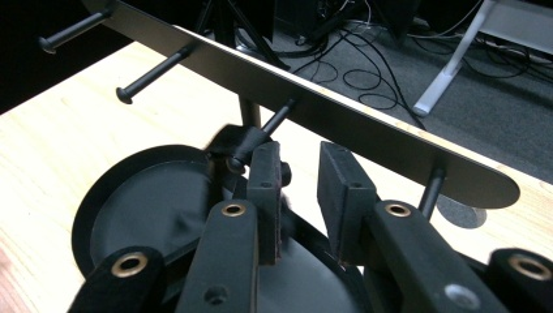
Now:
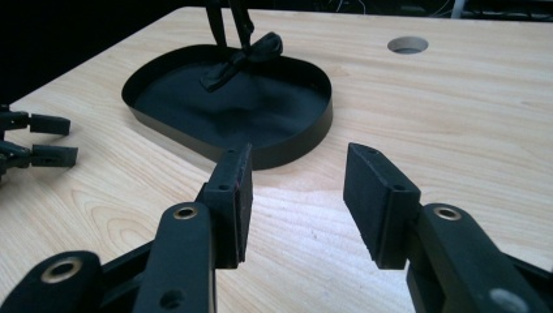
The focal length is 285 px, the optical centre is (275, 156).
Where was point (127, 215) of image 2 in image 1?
out of view
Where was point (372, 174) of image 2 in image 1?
on the gripper
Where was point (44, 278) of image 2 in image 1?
on the gripper
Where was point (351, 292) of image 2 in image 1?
out of view
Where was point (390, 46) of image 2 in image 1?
hidden
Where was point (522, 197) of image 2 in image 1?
out of view
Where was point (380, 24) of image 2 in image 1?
hidden
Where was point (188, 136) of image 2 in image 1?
out of view
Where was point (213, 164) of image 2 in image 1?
out of view
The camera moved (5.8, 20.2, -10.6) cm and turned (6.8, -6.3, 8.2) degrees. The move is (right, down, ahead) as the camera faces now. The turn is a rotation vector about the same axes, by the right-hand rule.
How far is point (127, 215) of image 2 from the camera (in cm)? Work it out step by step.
In image 1: out of view, so can't triangulate
Depth by eye ~ 26.0 cm
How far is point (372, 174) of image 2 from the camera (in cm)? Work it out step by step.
In image 1: it moves with the camera, so can't triangulate
Depth by eye ~ 8.2 cm
